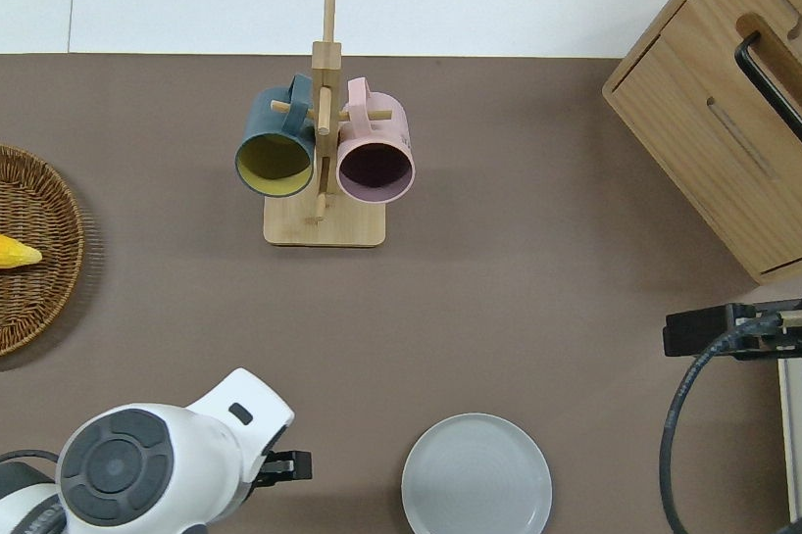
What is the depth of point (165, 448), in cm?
40.9
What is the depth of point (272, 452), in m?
0.673
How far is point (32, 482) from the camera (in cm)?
46.8
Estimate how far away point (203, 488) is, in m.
0.440
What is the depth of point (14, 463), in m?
0.476
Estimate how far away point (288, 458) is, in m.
0.635
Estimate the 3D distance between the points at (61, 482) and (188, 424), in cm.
8.2
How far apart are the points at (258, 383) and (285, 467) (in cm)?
11.1
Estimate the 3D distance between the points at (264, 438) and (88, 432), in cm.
16.3
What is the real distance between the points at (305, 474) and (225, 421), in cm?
14.8
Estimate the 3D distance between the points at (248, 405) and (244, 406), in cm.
0.3
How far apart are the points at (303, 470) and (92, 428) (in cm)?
28.2
